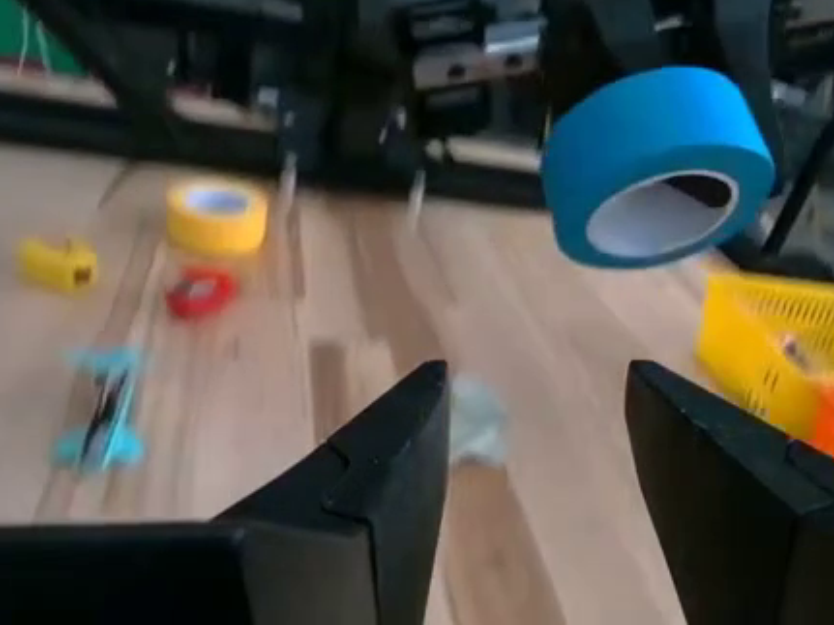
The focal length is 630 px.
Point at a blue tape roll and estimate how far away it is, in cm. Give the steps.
Pixel: (658, 134)
Opposite edges: (549, 203), (760, 132)
Span in the image = √((760 - 549)² + (203 - 132)²) = 223 px
Actual span ≈ 5.5 cm
Depth = focal length × actual span / span in the image = 630 × 5.5 / 223 = 15.5 cm
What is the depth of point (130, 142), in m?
0.488
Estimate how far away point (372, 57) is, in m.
0.478
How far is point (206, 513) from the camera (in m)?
0.238
